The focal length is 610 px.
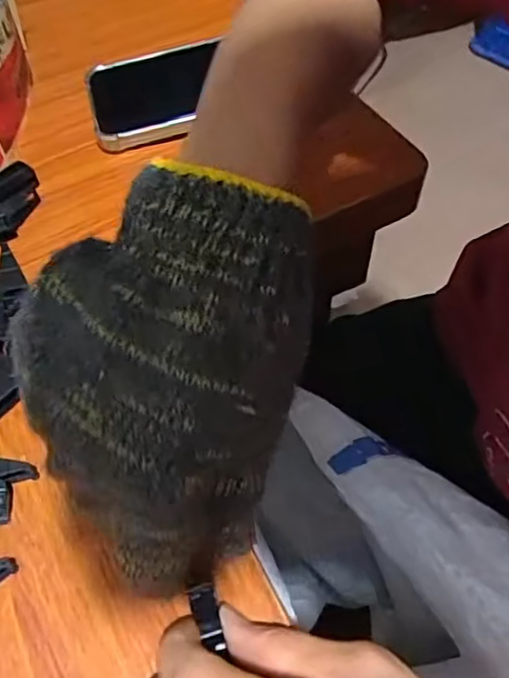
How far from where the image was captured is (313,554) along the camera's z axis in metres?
0.390

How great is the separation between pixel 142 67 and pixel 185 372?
0.325m

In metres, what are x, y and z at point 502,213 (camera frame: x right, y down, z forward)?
(0.470, -0.241, 1.204)

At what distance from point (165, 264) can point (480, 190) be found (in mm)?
1122

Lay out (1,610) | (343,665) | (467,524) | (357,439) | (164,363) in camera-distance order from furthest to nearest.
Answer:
(357,439), (467,524), (1,610), (343,665), (164,363)

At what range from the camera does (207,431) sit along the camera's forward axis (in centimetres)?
16.8

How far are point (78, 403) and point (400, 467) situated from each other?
7.73 inches

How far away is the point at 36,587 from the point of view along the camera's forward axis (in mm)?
239

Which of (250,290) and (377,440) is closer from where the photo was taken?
(250,290)

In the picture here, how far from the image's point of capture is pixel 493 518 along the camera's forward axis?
0.299 metres

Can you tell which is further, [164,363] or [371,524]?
[371,524]

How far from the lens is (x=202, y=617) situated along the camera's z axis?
0.225m

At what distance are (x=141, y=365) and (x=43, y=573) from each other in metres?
0.125

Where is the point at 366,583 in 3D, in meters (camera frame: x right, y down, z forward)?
(0.067, 0.149, 0.387)

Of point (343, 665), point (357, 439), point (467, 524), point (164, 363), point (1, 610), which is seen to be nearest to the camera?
point (164, 363)

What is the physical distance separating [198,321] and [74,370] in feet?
0.134

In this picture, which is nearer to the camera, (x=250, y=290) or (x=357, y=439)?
(x=250, y=290)

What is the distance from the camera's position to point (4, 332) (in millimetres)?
298

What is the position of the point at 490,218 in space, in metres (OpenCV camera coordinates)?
(0.450, -0.233, 1.208)

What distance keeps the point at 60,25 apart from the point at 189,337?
416 mm

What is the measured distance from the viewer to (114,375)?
169mm

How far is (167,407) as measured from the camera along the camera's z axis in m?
0.165

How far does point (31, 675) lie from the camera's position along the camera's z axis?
223 millimetres
